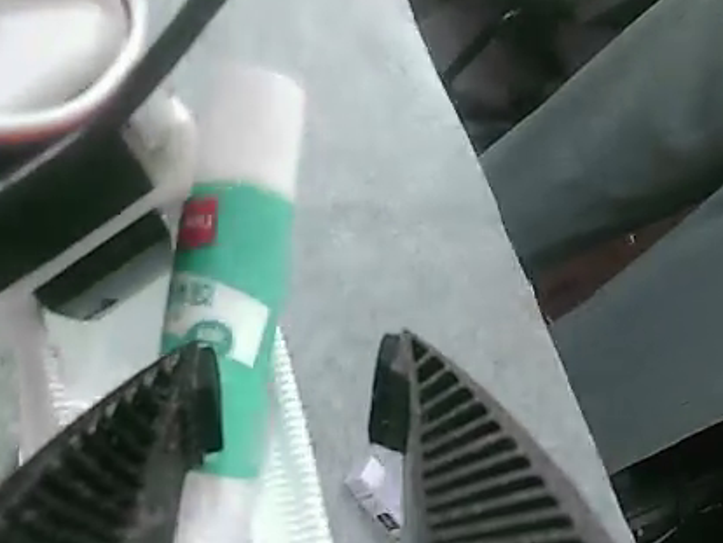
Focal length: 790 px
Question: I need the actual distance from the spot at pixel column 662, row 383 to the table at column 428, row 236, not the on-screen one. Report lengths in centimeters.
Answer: The distance is about 38 centimeters.

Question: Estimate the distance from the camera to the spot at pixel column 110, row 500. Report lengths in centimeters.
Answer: The spot at pixel column 110, row 500 sits about 10 centimeters away.

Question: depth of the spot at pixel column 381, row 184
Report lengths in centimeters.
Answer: It's roughly 54 centimeters from the lens.

